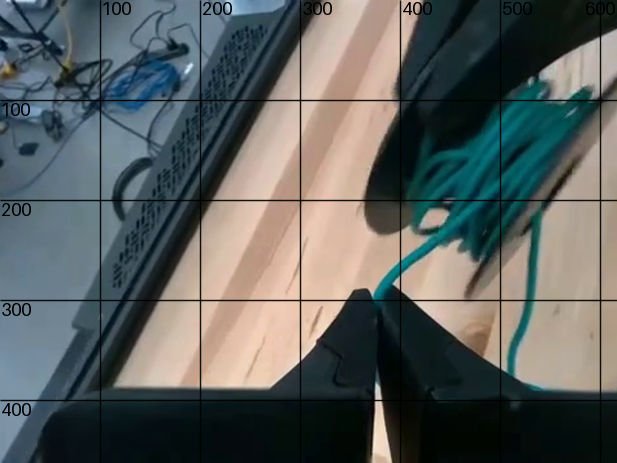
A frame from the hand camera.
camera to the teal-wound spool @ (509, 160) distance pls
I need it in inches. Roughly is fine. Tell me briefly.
Estimated at 3 inches.
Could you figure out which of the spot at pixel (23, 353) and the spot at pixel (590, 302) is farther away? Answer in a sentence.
I'd go with the spot at pixel (23, 353).
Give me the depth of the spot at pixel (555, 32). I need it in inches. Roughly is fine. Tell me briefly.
Roughly 3 inches.
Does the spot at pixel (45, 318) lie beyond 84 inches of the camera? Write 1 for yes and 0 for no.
0
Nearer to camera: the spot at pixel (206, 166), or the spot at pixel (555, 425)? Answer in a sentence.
The nearer one is the spot at pixel (555, 425).
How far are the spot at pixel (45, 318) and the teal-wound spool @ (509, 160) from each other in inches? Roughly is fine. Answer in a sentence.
I get 67 inches.
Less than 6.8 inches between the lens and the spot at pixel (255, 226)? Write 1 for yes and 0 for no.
0
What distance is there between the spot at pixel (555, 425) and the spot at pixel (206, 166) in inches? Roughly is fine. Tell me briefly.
About 13 inches apart.
